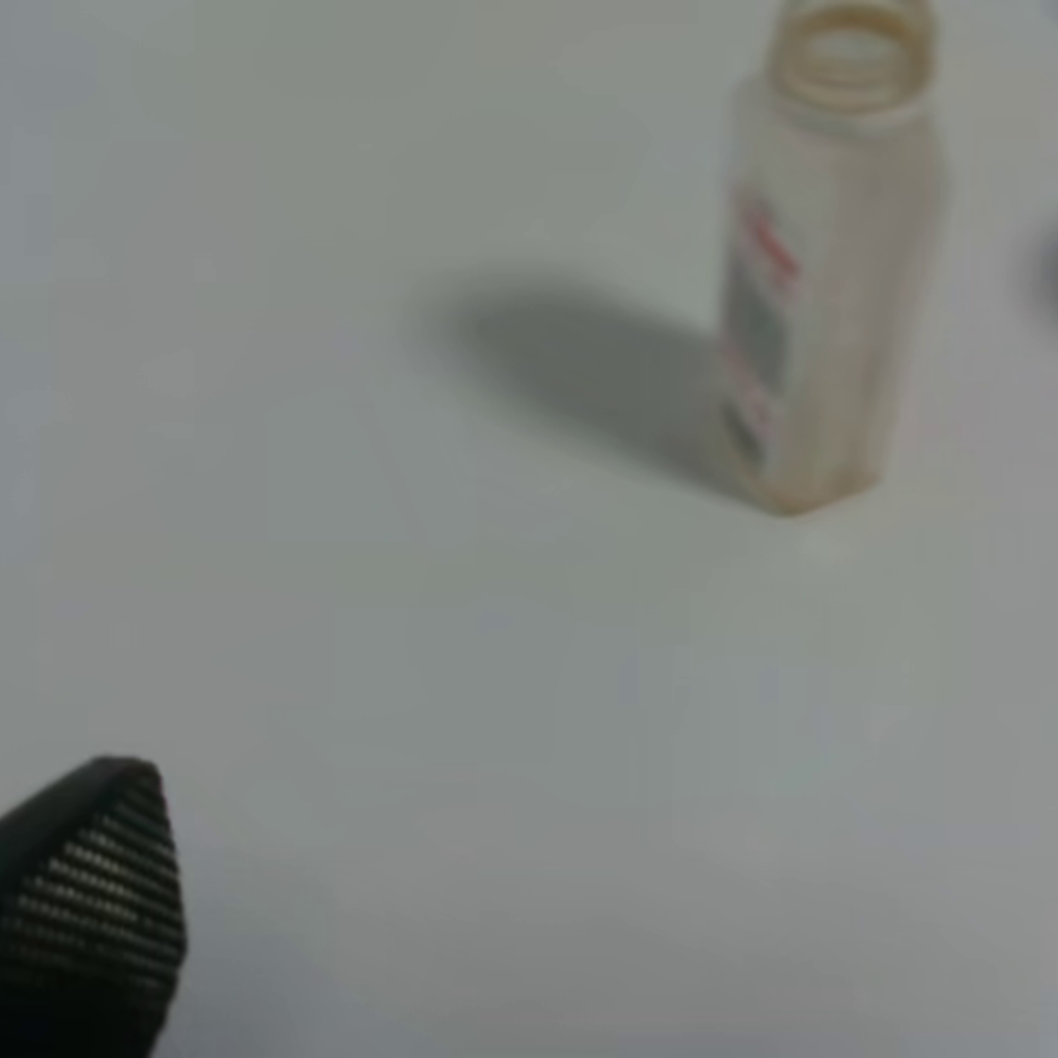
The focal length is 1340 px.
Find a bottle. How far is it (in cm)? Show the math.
Position in the image: (827, 252)
Edge pixels: (723, 249), (932, 262)
Span in the image = sqrt((932 - 723)^2 + (262 - 249)^2) = 209 px
Physical span: about 5.1 cm
Distance from the camera = focal length * physical span / span in the image = 1340 * 5.1 / 209 = 32.7 cm
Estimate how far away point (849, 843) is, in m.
0.325
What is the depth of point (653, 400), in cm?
41.9
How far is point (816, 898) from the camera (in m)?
0.316
